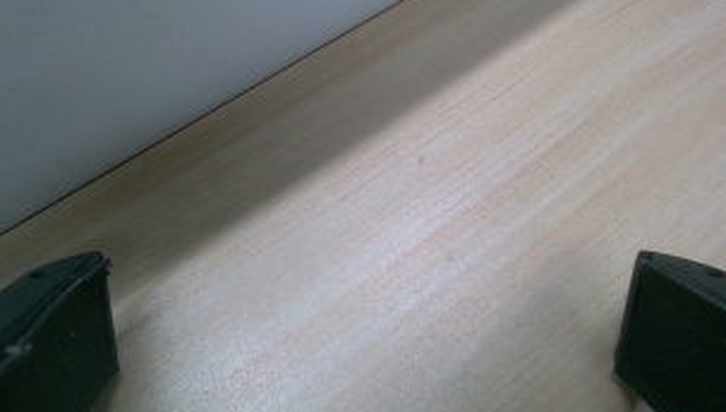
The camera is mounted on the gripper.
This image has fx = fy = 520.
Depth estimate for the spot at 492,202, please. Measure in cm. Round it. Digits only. 11
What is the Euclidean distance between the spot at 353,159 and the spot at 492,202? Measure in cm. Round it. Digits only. 3
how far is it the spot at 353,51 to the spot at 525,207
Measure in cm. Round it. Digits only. 6
